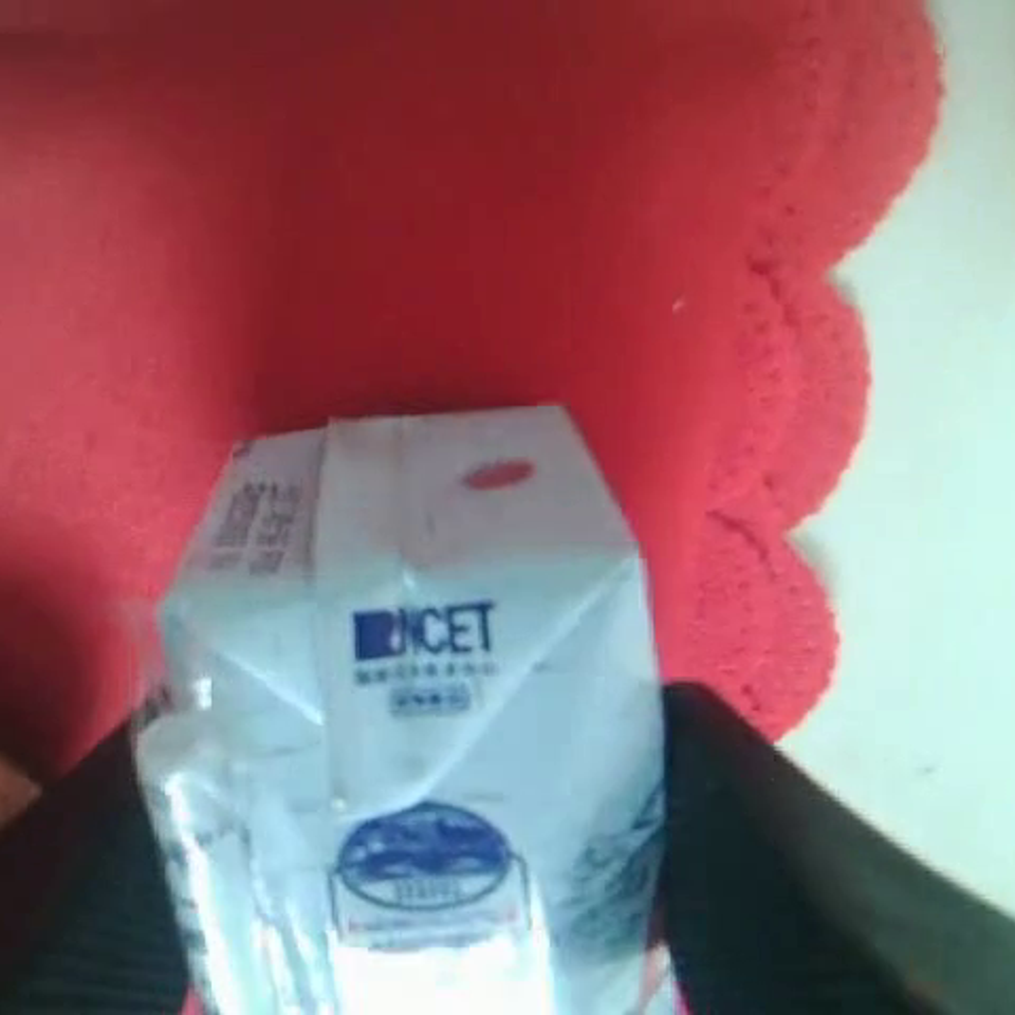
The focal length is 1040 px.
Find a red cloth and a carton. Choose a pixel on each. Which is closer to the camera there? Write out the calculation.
Red cloth: pixel (81, 244), depth: about 12.3 cm
Carton: pixel (400, 745), depth: about 8.8 cm
Depths: 8.8 < 12.3
Closer: carton
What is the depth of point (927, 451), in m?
0.150
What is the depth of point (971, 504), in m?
0.154
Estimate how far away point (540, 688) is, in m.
0.089
